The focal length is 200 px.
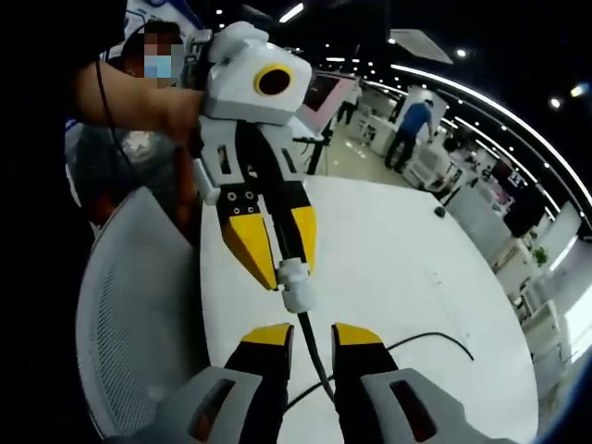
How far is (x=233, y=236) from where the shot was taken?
10.9cm

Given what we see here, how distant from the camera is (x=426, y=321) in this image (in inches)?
14.49

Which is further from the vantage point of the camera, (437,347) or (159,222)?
(437,347)

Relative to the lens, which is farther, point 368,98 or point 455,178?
point 368,98

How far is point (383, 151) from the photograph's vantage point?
11.458 feet

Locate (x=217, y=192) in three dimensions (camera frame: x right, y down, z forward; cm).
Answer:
(-5.4, -2.3, 11.2)

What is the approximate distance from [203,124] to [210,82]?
0.032 metres

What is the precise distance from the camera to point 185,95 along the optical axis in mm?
125

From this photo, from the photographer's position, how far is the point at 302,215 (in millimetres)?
139

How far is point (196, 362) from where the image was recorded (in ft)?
0.723

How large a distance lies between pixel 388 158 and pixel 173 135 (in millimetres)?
3718

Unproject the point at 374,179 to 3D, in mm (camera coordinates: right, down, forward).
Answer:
(1029, -732, 2698)

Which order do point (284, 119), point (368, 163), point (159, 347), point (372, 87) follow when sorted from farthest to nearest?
point (372, 87) → point (368, 163) → point (159, 347) → point (284, 119)

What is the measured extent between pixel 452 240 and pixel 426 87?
544.8 cm

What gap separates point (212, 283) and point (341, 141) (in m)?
3.991

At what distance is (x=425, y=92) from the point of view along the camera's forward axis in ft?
11.683

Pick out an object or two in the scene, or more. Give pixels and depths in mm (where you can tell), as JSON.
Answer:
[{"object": "gland", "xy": [296, 282], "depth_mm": 113}, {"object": "cable", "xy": [313, 356]}]

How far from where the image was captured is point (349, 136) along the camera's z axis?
163.48 inches
